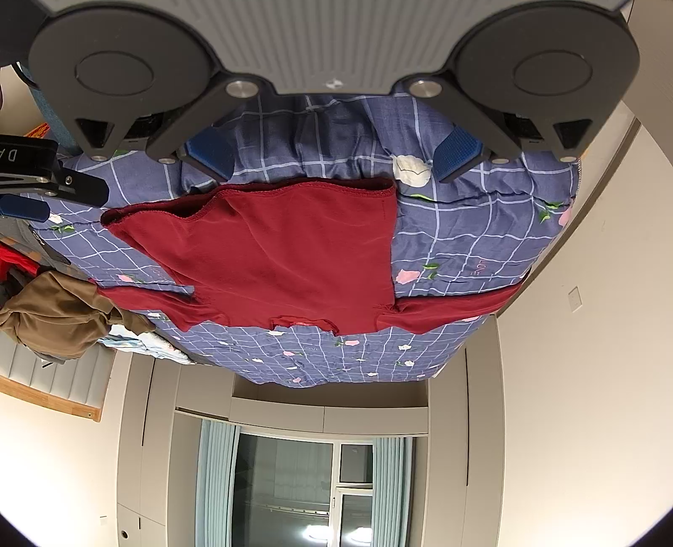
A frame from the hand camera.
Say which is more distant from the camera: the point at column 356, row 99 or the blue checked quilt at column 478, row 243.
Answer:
The blue checked quilt at column 478, row 243.
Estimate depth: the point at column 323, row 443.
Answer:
Roughly 239 centimetres.
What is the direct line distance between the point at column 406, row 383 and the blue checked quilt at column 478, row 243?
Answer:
Roughly 193 centimetres.
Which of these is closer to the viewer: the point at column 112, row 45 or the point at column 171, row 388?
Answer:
The point at column 112, row 45.
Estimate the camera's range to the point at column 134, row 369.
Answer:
Roughly 213 centimetres.
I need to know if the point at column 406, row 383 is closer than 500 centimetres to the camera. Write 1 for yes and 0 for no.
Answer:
1
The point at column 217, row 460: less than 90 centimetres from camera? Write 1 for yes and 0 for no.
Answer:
0
